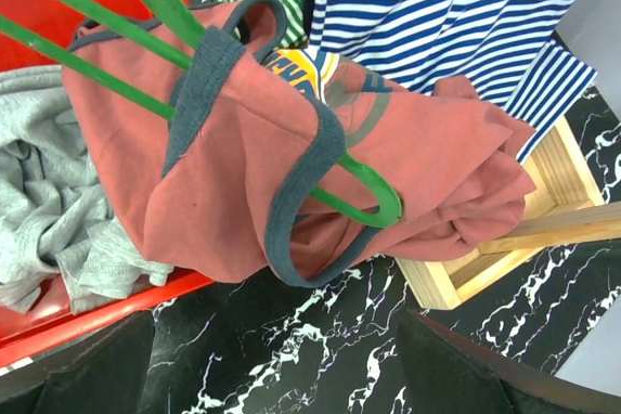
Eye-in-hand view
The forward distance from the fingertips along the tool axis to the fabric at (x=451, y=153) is 19 cm.
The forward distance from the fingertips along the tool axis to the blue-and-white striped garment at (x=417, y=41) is 25 cm.
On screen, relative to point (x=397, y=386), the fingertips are higher.
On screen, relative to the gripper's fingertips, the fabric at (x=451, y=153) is higher.
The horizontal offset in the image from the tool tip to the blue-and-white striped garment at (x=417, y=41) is 11 cm right.
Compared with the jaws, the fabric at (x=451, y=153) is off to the right.
